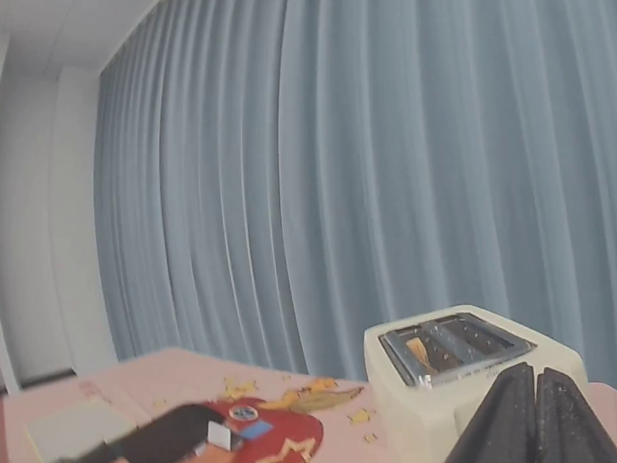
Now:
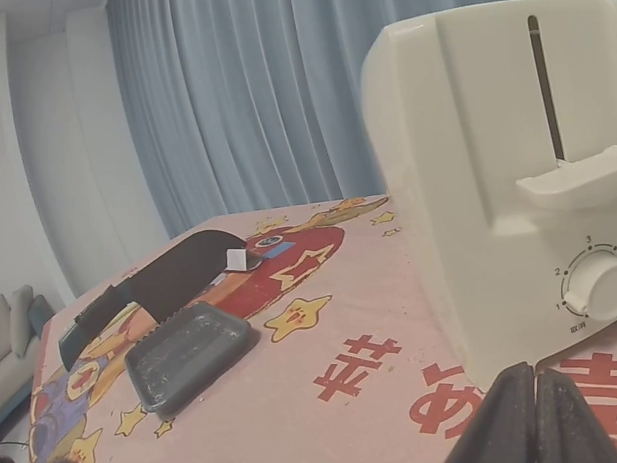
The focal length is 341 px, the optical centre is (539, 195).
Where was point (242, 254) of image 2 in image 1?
[225, 431]
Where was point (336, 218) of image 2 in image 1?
[310, 403]
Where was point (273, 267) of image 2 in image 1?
[256, 451]
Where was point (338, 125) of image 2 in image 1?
[306, 277]
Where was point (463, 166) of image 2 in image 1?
out of view
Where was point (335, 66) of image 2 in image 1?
[311, 219]
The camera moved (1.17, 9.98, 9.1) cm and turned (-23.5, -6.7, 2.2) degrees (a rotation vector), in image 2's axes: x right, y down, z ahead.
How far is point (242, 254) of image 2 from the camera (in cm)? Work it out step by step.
In image 1: (225, 431)
Lens distortion: too large to triangulate
Estimated depth ≈ 32.8 cm
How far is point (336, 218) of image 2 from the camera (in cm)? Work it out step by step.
In image 1: (310, 403)
Lens distortion: too large to triangulate
Estimated depth ≈ 45.7 cm
